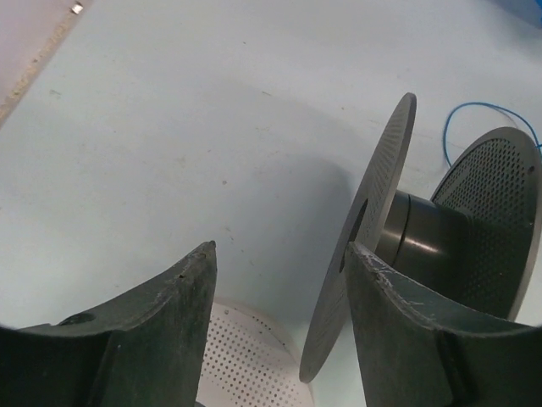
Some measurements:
What's the distance to point 344,164 from the camera position in inches?
about 14.4 inches
What's the distance to point 128,375 from the camera position in inches?
about 2.6 inches
What's the distance to point 533,78 from the camera position in inches?
about 14.4 inches
What's the distance to point 262,225 from the camera position in inches?
about 14.2 inches
What's the distance to point 478,153 from the camera position in inches?
about 9.0 inches
What's the distance to point 478,294 from the camera position in inches?
about 6.9 inches
